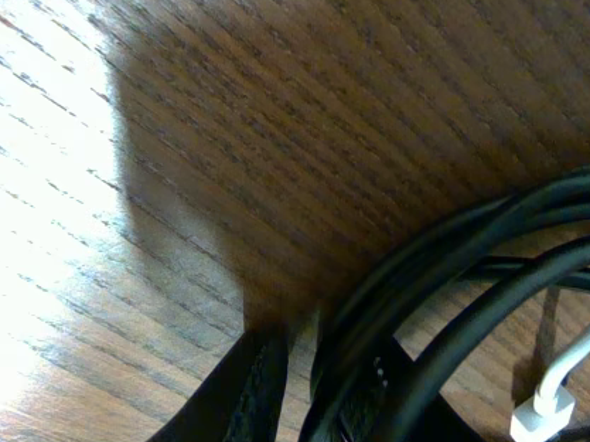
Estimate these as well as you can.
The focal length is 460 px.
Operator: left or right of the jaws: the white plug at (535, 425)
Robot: right
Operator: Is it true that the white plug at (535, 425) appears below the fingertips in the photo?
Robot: yes
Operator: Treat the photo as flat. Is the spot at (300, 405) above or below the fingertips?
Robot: below
